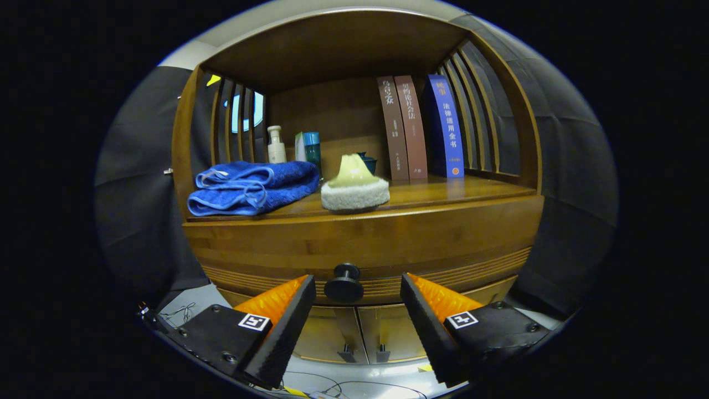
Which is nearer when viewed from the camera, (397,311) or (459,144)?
(397,311)

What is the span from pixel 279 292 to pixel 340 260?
3.14 inches

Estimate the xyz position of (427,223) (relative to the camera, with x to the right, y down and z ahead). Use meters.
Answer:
(0.064, 0.018, 0.158)

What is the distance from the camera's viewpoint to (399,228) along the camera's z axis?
16.1 centimetres

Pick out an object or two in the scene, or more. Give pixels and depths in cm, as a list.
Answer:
- cabinet (354, 327): 20.9 cm
- tabletop (443, 194): 18.8 cm
- drawer (360, 246): 16.9 cm

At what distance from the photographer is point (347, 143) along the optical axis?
47.2 cm

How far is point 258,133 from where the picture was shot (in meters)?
0.440

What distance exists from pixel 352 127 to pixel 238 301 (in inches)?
21.06

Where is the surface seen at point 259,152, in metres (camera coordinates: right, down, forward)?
(-0.282, -0.179, 0.440)

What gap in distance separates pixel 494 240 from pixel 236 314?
0.241m

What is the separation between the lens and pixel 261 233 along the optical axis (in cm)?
17.1

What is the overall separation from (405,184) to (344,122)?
309mm

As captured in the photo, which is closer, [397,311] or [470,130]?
[397,311]

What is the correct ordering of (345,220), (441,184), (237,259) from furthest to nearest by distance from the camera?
(441,184), (237,259), (345,220)

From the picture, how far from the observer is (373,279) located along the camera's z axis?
181 millimetres

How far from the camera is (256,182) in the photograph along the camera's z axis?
19.7 centimetres

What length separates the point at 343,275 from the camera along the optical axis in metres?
0.168

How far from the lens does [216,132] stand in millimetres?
247
